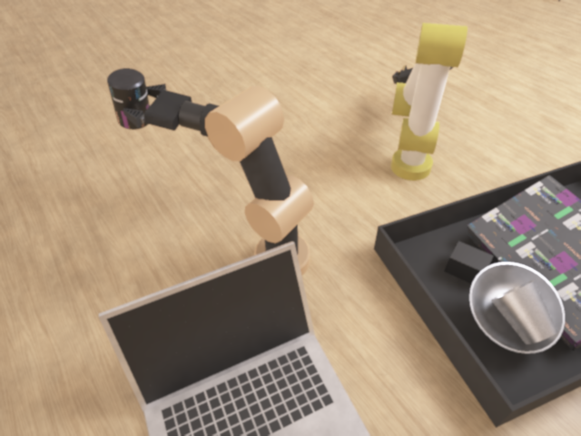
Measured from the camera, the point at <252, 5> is 192.2 centimeters away.
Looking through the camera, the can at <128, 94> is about 86.2 centimeters away.
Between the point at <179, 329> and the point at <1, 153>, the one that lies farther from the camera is the point at <1, 153>.
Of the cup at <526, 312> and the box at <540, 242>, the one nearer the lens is the cup.
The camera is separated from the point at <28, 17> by 188.9 centimeters.
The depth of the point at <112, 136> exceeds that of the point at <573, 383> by 58.8 centimeters.
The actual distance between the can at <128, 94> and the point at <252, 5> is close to 128.7 centimeters.
